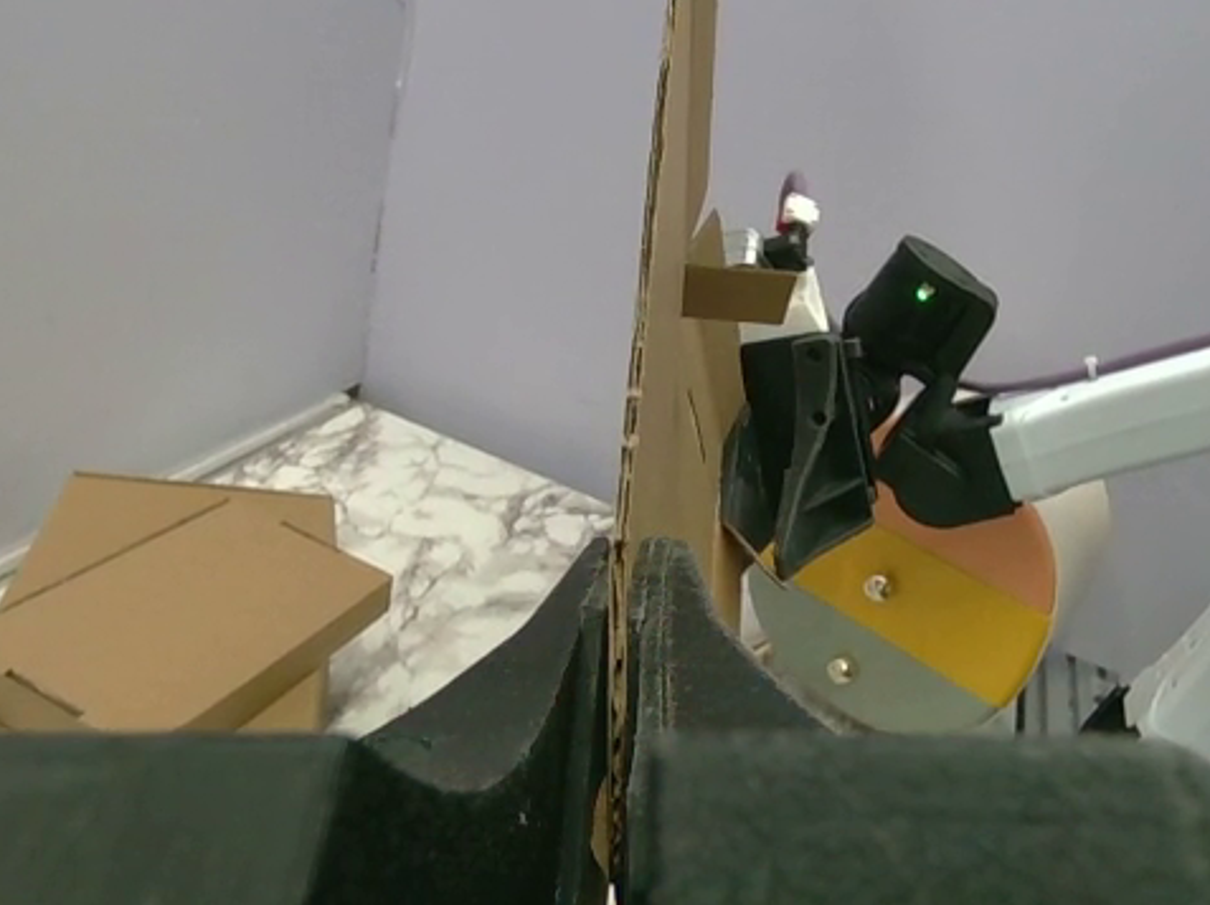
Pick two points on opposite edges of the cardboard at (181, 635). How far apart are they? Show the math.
Physical span ≈ 20.3 cm
Opposite edges: (6, 724), (340, 555)
Span in the image = √((340 − 6)² + (724 − 555)²) = 374 px
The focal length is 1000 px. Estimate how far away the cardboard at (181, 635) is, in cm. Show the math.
Depth = focal length × physical span / span in the image = 1000 × 20.3 / 374 = 54.3 cm
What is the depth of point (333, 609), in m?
0.604
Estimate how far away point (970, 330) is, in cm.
55.3
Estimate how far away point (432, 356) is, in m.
1.058
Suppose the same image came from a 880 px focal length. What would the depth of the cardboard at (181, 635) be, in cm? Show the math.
Depth = focal length × physical span / span in the image = 880 × 20.3 / 374 = 47.8 cm
